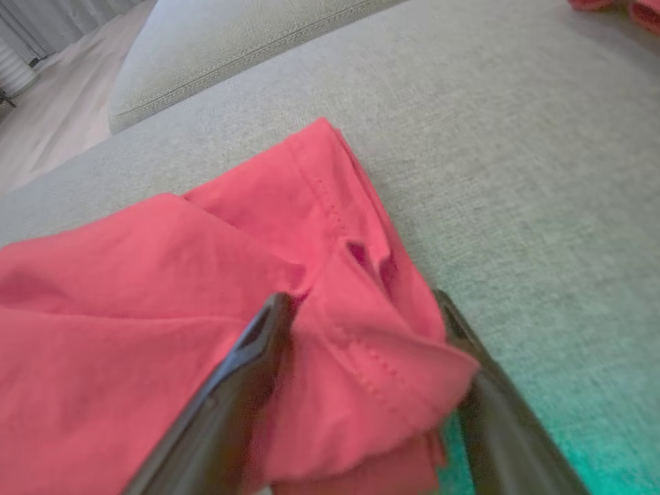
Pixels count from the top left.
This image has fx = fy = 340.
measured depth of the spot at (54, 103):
201.3 centimetres.
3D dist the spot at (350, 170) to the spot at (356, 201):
1.3 centimetres.
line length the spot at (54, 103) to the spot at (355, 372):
262.4 centimetres.
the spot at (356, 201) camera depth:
10.9 centimetres.
